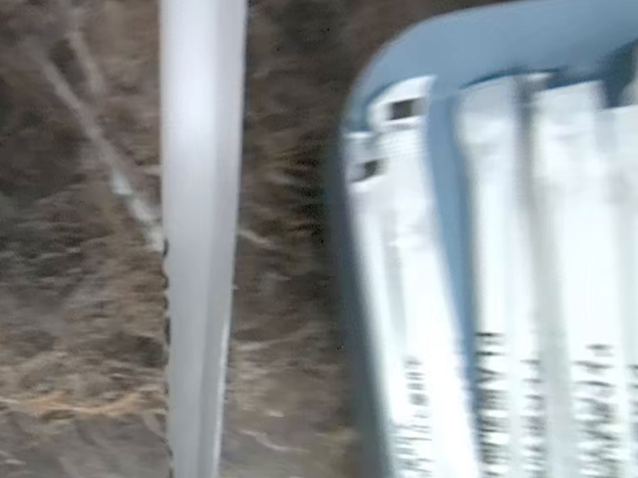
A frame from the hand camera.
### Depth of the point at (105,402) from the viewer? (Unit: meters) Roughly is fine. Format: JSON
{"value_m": 0.15}

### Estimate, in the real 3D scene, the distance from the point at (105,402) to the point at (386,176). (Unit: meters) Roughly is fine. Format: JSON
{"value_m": 0.10}

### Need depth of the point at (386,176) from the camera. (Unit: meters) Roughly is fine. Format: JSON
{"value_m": 0.17}

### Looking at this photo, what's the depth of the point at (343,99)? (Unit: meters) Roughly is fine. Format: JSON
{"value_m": 0.18}

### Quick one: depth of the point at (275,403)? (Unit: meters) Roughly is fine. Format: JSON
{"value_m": 0.17}

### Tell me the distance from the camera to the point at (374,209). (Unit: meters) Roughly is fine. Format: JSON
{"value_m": 0.17}

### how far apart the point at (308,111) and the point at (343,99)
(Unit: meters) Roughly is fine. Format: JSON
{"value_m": 0.01}

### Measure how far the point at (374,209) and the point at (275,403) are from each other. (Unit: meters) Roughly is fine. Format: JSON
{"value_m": 0.06}

